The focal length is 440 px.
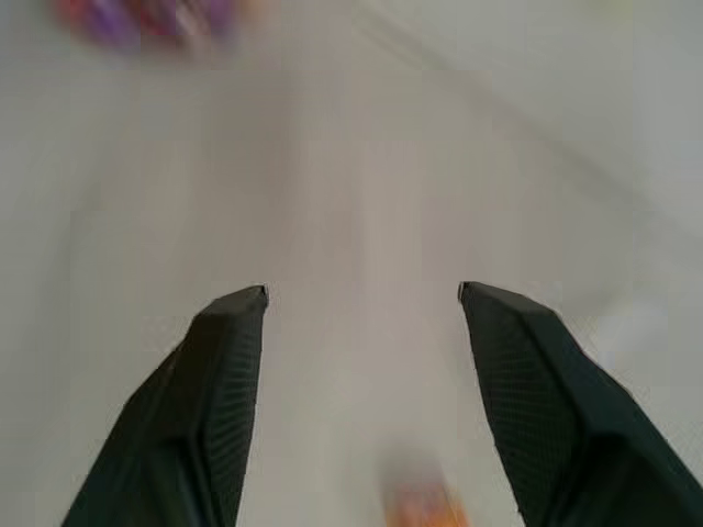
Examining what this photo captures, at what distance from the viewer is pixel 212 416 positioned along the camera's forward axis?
0.200 ft

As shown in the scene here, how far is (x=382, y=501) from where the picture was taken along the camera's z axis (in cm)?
14.3

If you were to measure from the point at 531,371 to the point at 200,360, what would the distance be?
0.170 feet

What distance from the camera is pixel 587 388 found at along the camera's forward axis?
6.1 centimetres

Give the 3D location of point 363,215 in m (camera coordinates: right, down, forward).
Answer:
(0.009, -0.023, 0.210)

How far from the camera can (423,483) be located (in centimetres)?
14.4

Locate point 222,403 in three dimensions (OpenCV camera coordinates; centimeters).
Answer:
(-1.8, 2.1, 6.5)

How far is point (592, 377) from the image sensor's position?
63 millimetres

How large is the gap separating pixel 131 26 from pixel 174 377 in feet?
0.82

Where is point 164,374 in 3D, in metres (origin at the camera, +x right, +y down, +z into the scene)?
(-0.028, 0.017, 0.066)

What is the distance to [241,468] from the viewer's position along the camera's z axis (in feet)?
0.24

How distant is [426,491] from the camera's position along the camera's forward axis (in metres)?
0.14

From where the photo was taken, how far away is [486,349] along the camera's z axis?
0.291 feet

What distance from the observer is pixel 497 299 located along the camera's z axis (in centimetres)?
8.3
